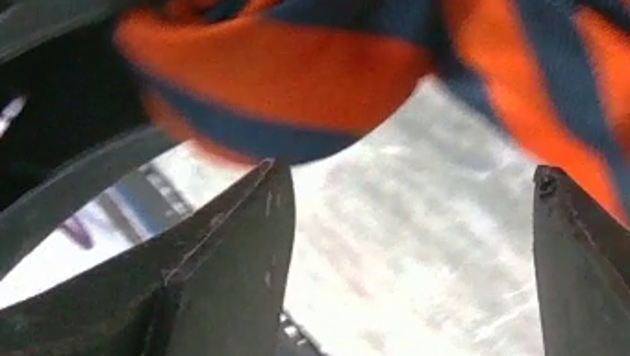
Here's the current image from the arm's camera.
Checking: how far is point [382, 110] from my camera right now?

18 cm

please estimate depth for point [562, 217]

11 cm

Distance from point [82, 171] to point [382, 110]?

7 cm

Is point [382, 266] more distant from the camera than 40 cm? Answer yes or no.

No

